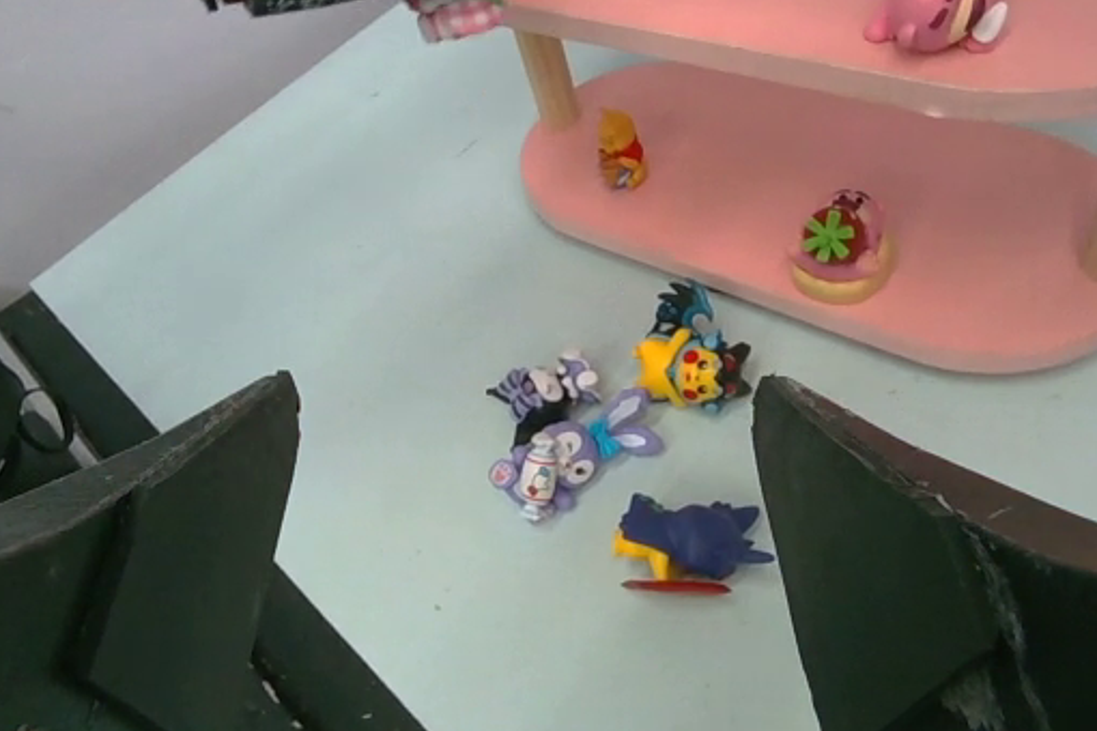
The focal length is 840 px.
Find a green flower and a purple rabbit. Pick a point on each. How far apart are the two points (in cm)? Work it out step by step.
Green flower: pixel (829, 235), depth ≈ 42.0 cm
Purple rabbit: pixel (579, 446), depth ≈ 44.1 cm
Offset across the image ≈ 16.5 cm
Depth offset = 44.1 − 42.0 = 2.1 cm
Total distance = √(offset across the image² + depth offset²) = √(16.5² + 2.1²) = 16.6 cm
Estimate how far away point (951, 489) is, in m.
0.09
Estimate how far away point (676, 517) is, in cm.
39.8
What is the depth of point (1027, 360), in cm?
41.1
